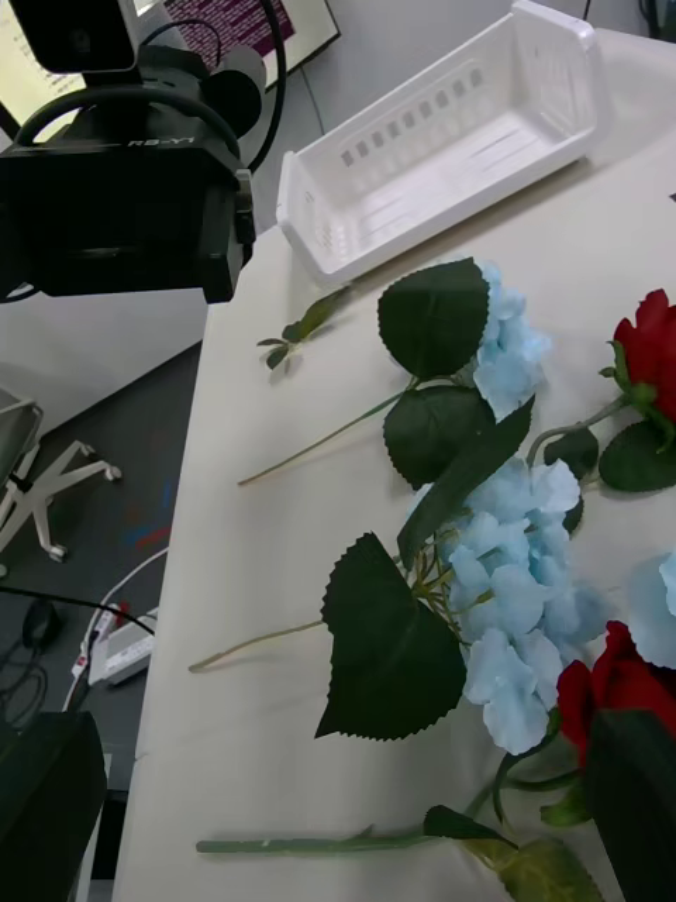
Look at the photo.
If a tool sweeps the dark leaf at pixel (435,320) leftward in the camera image, does the dark leaf get closer to the red flower at pixel (620,674)?
Answer:
no
If you stuck a marker halfway between the red flower at pixel (620,674) and the dark leaf, which side of the marker would the red flower at pixel (620,674) be on, right or left?
Answer:
right
Ignoring the half of the frame that the blue flower at pixel (507,358) is in, which half remains to look at, right or left?
Answer:
left
If the red flower at pixel (620,674) gets picked up only if it is not farther from the camera than the blue flower at pixel (507,358), does the red flower at pixel (620,674) get picked up?
Answer:
yes
Scanning upward from the bottom edge of the image, which of the blue flower at pixel (507,358) or the red flower at pixel (620,674) do you hit last?
Answer:
the blue flower
Would the red flower at pixel (620,674) need a longer hook than the dark leaf to pull it in to the camera?
Answer:
no
